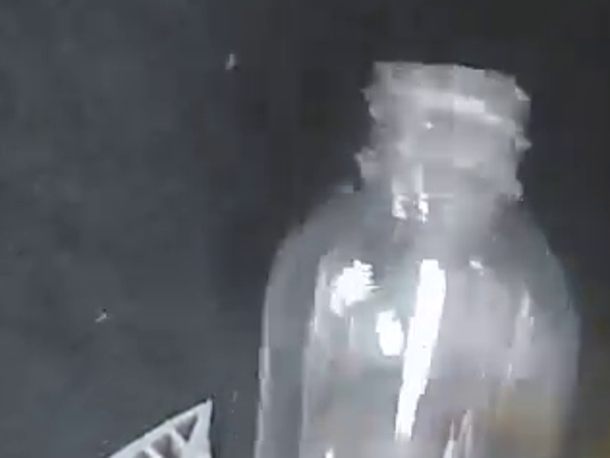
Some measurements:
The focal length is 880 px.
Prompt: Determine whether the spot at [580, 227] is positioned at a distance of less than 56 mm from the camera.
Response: Nope.

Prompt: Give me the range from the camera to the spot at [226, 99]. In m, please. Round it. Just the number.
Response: 0.13

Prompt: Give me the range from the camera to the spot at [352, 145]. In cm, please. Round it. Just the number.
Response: 13

